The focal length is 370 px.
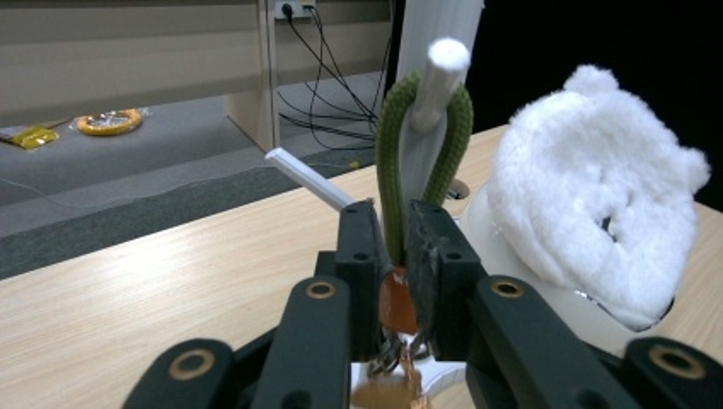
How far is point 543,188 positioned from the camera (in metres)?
0.18

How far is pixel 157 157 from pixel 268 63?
67.7 centimetres

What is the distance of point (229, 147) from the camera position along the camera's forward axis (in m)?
1.76

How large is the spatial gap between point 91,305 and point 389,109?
28.4 centimetres

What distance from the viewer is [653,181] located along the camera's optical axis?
22.2 centimetres

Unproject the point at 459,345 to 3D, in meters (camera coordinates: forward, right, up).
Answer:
(0.079, 0.022, -0.030)

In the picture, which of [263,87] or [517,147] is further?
[263,87]

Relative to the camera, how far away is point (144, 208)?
134.9 centimetres

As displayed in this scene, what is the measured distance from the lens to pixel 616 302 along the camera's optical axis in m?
0.19

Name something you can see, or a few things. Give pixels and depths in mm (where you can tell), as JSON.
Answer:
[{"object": "white peg", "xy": [439, 72]}, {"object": "fluffy white hat", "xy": [597, 196], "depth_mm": 205}, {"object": "orange tag", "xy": [393, 302]}]

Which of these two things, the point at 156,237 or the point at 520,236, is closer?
the point at 520,236

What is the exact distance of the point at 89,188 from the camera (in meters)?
1.41

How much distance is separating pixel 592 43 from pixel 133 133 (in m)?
1.91

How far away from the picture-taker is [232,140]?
5.965 ft

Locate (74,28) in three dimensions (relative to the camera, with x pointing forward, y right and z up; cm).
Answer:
(105.0, -81.9, 50.4)

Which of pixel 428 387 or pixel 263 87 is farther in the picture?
pixel 263 87

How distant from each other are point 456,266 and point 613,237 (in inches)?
7.24

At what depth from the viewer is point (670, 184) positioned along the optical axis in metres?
0.22
